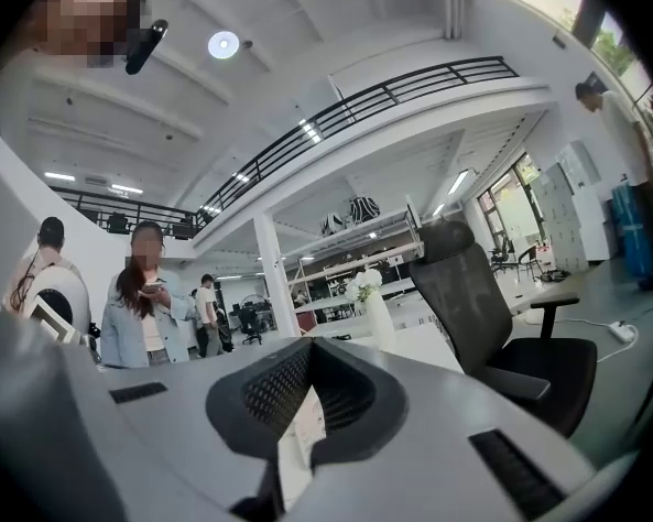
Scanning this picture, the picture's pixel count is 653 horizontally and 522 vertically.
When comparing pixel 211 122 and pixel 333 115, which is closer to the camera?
pixel 333 115

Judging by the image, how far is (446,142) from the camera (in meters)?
2.077

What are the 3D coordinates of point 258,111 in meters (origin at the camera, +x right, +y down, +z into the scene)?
(-1.844, -4.145, 3.406)

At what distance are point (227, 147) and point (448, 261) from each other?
5.543 metres

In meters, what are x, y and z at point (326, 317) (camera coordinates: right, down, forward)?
(0.006, 1.147, 3.269)

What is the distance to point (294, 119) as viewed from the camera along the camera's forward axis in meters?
4.115

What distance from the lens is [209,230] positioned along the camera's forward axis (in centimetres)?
301.3

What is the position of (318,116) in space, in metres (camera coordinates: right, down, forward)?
(-0.097, -2.410, 2.221)

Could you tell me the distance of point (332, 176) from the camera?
6.803 ft

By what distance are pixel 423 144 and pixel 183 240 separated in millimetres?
5348

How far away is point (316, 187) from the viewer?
88.61 inches

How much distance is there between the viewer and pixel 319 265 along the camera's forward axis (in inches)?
273.85

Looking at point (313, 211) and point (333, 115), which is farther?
point (313, 211)

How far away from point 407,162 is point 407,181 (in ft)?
2.310

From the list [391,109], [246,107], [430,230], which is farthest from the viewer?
[246,107]

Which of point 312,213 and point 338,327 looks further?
point 312,213

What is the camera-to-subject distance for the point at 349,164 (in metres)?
1.915

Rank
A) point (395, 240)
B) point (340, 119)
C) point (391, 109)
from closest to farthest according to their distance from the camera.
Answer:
point (391, 109) < point (340, 119) < point (395, 240)

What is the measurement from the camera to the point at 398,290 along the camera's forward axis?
5.850 feet

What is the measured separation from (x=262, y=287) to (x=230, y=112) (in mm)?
6082

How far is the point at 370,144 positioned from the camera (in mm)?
1764

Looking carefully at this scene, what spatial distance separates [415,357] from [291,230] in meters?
4.027

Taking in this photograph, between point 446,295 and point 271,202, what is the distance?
246.2 cm
